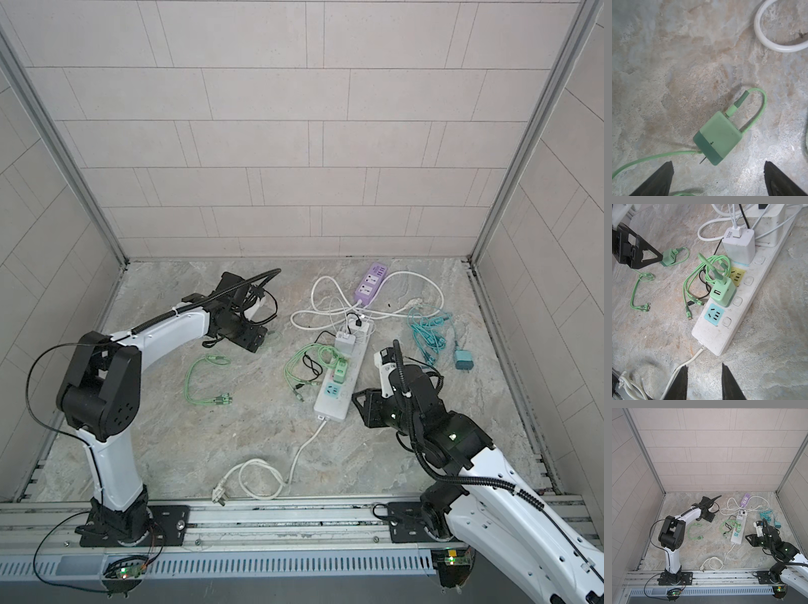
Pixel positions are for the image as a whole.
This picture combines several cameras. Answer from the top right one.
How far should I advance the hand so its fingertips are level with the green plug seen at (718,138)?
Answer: 1.3 in
